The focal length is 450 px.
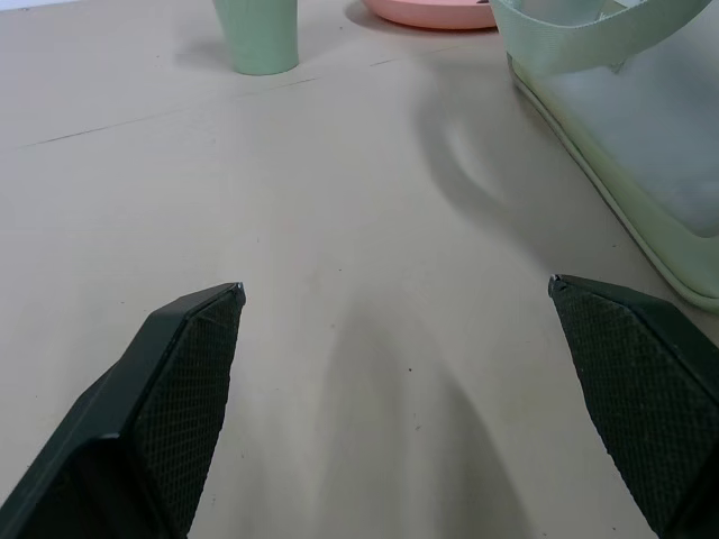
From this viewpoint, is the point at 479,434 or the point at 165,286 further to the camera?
the point at 165,286

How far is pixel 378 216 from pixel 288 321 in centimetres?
7.0

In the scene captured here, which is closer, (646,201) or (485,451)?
(485,451)

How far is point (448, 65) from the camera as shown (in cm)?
33.1

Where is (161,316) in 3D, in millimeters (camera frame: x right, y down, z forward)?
(-34, 8, 75)

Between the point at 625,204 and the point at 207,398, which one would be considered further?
the point at 625,204

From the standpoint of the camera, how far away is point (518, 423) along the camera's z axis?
127 mm

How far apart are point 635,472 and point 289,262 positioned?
137 millimetres

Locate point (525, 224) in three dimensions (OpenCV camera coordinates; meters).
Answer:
(0.072, -0.020, 0.195)

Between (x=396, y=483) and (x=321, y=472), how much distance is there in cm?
2.0

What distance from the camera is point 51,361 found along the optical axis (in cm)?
14.7

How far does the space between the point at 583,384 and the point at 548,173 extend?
0.521ft

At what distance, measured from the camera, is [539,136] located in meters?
0.250

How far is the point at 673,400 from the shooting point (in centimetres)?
6.3

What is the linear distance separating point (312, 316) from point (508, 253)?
84 millimetres

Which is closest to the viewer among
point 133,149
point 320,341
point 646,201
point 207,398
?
point 207,398

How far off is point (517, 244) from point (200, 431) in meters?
0.150

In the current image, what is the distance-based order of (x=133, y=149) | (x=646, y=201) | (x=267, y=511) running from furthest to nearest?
(x=133, y=149) > (x=646, y=201) > (x=267, y=511)

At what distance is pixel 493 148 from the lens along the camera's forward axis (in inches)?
9.54

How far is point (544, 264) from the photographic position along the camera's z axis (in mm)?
176

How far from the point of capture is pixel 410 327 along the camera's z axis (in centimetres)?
15.5

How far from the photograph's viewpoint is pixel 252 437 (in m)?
0.126

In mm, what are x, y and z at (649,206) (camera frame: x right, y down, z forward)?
(125, -27, 192)
